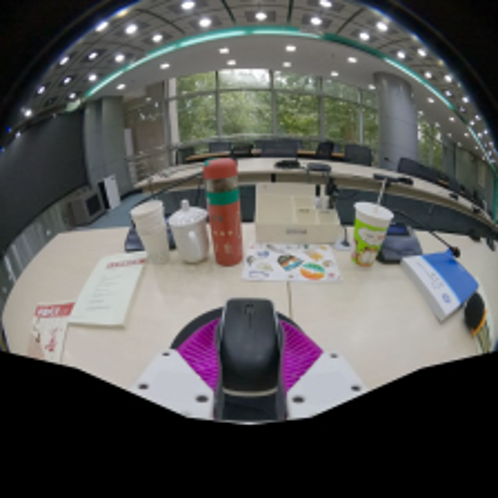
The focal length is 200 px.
Is the red bottle at pixel (221, 174)'s width bigger than 0.034 m?
Answer:
Yep
